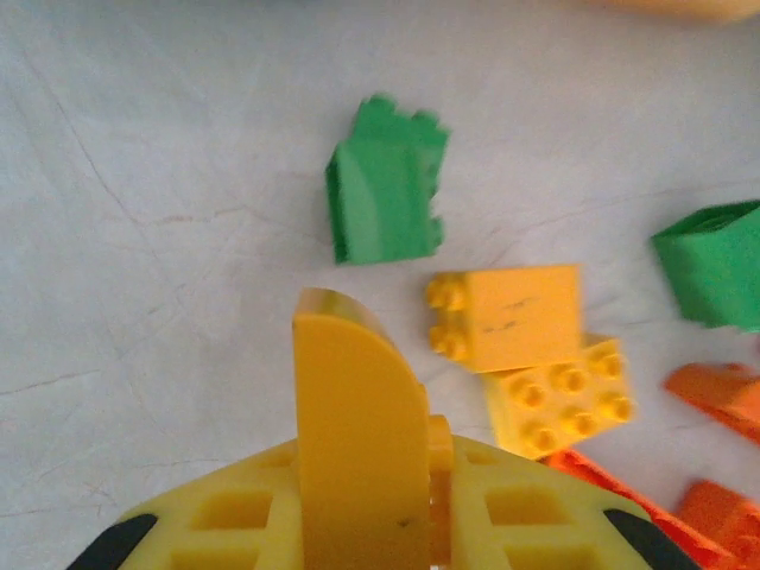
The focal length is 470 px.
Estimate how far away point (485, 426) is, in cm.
17.7
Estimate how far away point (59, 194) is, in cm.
14.6
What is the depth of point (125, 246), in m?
0.15
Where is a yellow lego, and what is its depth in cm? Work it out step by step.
Position in the image: (505, 320)
Edge pixels: (436, 324), (580, 315)
Apparent size = √((580 − 436)² + (324 − 315)²) = 144 px
Real size ≈ 4.7 cm
Distance = focal length × real size ÷ apparent size = 470 × 4.7 ÷ 144 = 15.3 cm
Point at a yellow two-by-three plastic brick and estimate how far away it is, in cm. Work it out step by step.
Position in the image: (544, 409)
Edge pixels: (492, 423), (625, 372)
Apparent size = √((625 − 492)² + (423 − 372)²) = 142 px
Real size ≈ 5.0 cm
Distance = focal length × real size ÷ apparent size = 470 × 5.0 ÷ 142 = 16.5 cm
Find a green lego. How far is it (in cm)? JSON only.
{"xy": [708, 252], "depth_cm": 16.6}
